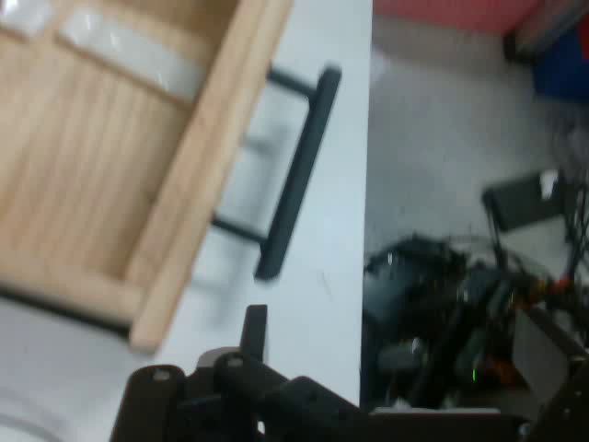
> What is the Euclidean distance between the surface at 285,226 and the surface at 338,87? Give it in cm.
13.2 cm
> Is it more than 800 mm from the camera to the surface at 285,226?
no
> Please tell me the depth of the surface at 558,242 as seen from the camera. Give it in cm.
106.8 cm
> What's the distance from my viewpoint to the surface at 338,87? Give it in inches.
17.7 in
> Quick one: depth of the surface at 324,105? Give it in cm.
43.9 cm
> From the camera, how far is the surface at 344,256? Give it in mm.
437 mm
